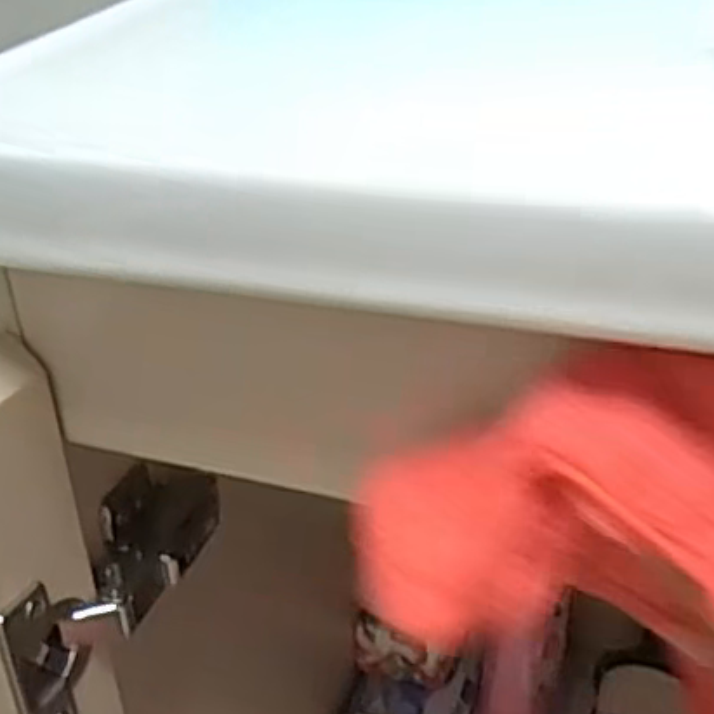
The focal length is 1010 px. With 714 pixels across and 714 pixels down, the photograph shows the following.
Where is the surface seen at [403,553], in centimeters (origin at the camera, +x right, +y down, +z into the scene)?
(1.0, 4.3, 22.1)

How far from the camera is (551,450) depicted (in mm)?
193

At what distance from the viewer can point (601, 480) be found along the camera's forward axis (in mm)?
191

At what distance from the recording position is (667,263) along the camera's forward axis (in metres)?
0.403

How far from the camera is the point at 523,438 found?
7.66 inches

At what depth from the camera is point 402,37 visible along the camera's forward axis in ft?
1.232

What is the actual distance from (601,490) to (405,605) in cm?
5.3

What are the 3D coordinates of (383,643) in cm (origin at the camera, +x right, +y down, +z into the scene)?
(1.6, 18.2, 63.9)

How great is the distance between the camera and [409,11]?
1.238 ft

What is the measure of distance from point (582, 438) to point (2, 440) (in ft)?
0.515

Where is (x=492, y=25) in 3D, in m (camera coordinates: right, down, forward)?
(0.048, -0.121, 0.389)

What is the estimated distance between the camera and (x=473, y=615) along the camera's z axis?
0.204 meters

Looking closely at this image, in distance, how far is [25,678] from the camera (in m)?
0.308

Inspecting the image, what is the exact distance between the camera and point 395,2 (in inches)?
14.81
